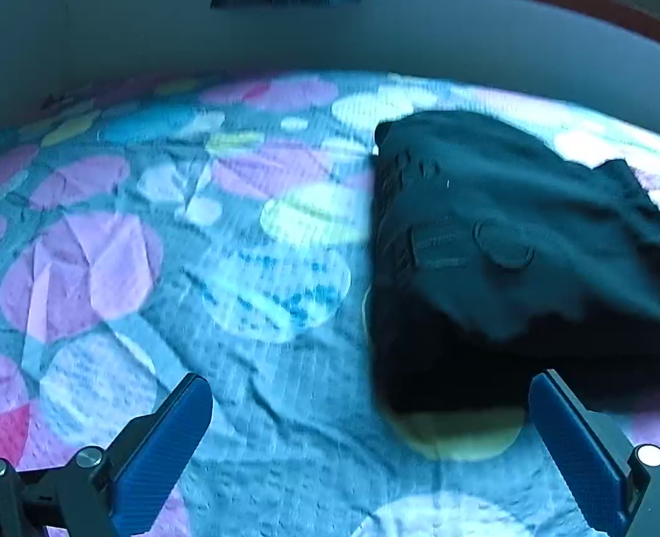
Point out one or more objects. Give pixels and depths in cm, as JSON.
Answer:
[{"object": "black garment", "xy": [523, 249], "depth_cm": 18.9}]

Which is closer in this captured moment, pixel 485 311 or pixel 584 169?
pixel 485 311

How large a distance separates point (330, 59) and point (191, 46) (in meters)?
0.350

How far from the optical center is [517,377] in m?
0.182

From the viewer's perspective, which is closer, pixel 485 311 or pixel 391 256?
pixel 485 311

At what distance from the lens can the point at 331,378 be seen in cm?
20.4

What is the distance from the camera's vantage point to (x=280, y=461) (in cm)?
16.6

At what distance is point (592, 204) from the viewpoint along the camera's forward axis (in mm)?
240

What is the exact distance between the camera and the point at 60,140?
19.08 inches

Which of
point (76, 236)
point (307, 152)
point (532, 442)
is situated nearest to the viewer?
point (532, 442)

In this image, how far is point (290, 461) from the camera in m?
0.166

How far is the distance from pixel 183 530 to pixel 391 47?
33.72 inches

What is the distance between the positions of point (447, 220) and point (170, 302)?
0.184 meters

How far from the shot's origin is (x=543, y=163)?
282 millimetres

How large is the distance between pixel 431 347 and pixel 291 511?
10.0 cm

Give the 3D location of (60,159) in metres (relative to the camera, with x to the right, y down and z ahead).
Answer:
(-0.376, -0.147, 0.428)

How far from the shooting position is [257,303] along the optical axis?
0.813ft

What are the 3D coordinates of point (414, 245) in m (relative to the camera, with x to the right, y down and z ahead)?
(0.044, -0.012, 0.203)
